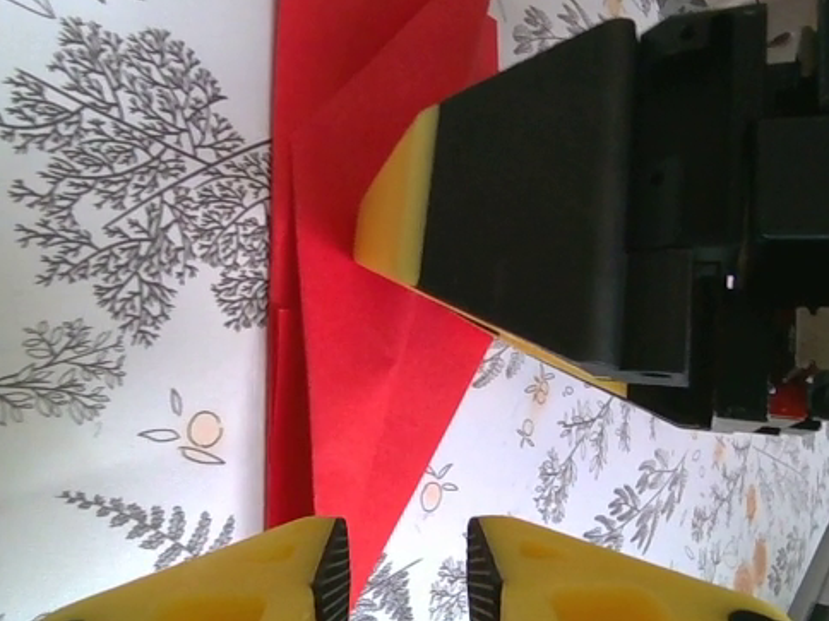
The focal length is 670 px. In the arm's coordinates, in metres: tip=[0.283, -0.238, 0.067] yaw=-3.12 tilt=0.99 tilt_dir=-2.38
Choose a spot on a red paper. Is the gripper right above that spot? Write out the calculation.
Red paper: pixel (377, 43)
Where the gripper would land: (199, 506)
Offset right in the picture ≈ 0.045 m
Offset up in the picture ≈ 0.112 m
Picture right, in the arm's axes = (cos(yaw), sin(yaw)) = (cos(-3.12), sin(-3.12)) = (-1.000, -0.022)
Picture up, in the arm's axes = (-sin(yaw), cos(yaw)) = (0.022, -1.000)
Move = offset right × picture right + offset up × picture up = 0.045 × (-1.000, -0.022) + 0.112 × (0.022, -1.000) = (-0.043, -0.113) m
Target = tip + move = (0.283, -0.238) + (-0.043, -0.113) = (0.240, -0.351) m
Distance to move = √((-0.043)² + (-0.113)²) = 0.121 m
Lined up (within 0.02 m)? 0.121 ≥ 0.02, so no
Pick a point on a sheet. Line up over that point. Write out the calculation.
Sheet: pixel (57, 144)
Where the gripper would land: (199, 506)
Offset right in the picture ≈ -0.032 m
Offset up in the picture ≈ 0.064 m
Picture right, in the arm's axes = (cos(yaw), sin(yaw)) = (cos(-3.12), sin(-3.12)) = (-1.000, -0.022)
Picture up, in the arm's axes = (-sin(yaw), cos(yaw)) = (0.022, -1.000)
Move = offset right × picture right + offset up × picture up = -0.032 × (-1.000, -0.022) + 0.064 × (0.022, -1.000) = (0.033, -0.063) m
Target = tip + move = (0.283, -0.238) + (0.033, -0.063) = (0.316, -0.301) m
Distance to move = √(0.033² + (-0.063)²) = 0.071 m
Already lined up (within 0.02 m)? 0.071 ≥ 0.02, so no
